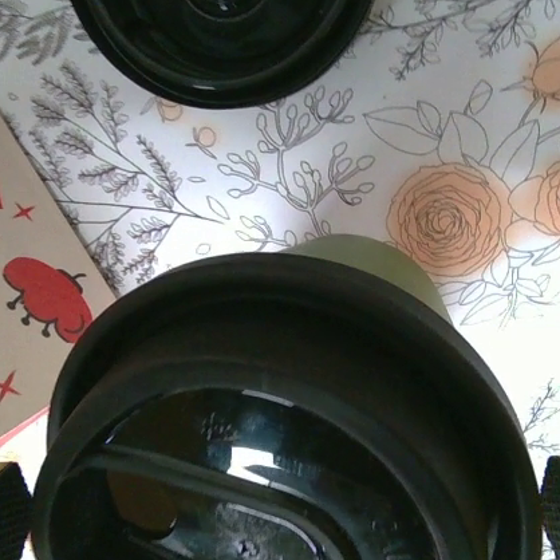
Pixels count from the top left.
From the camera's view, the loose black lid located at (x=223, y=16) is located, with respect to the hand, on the left.
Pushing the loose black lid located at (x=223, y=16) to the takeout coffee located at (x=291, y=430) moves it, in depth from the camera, closer
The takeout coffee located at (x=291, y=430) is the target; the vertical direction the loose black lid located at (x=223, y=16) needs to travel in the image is down.
